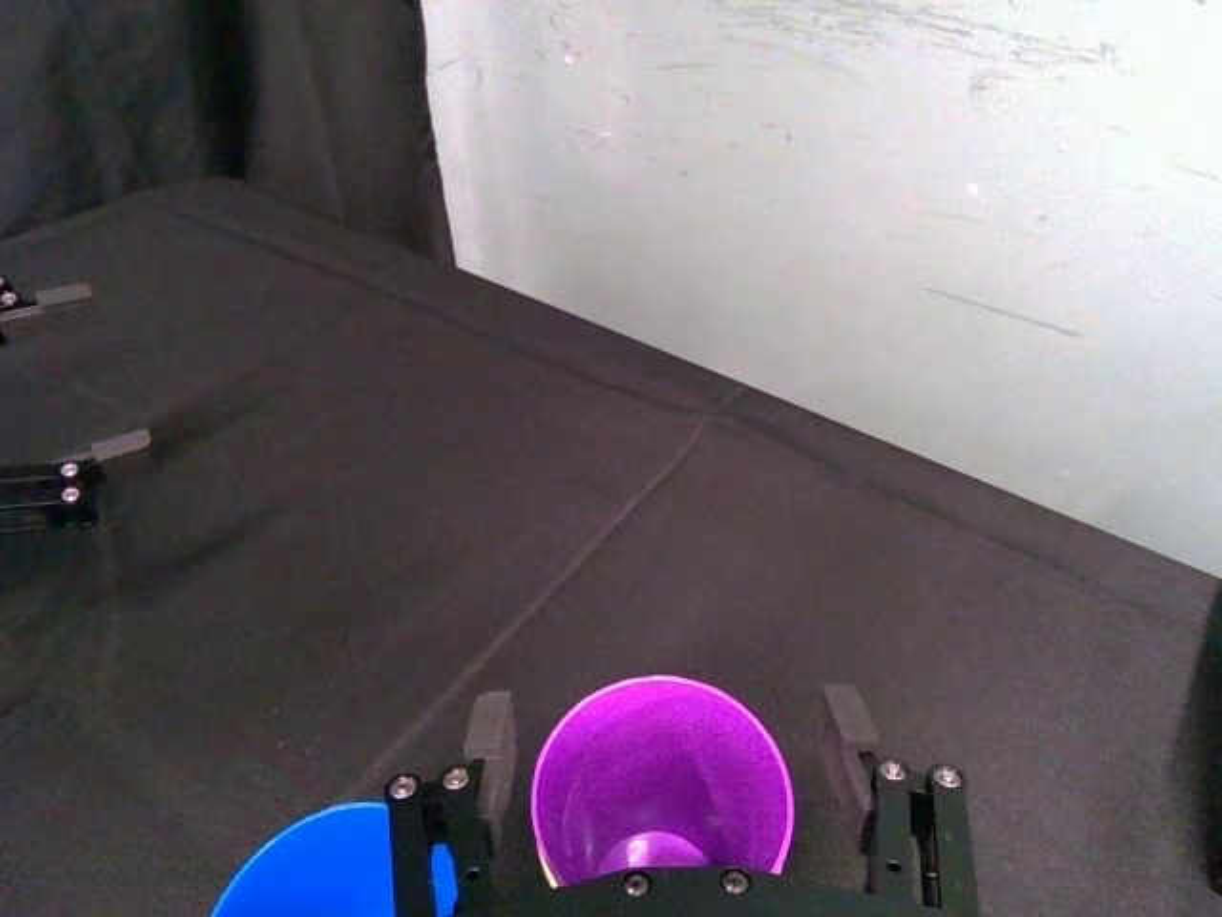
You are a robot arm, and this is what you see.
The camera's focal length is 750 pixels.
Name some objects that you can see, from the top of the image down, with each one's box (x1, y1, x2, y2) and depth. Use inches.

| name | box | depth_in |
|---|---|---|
| purple cup | [531, 676, 794, 885] | 8.8 |
| blue cup | [212, 802, 456, 917] | 7.8 |

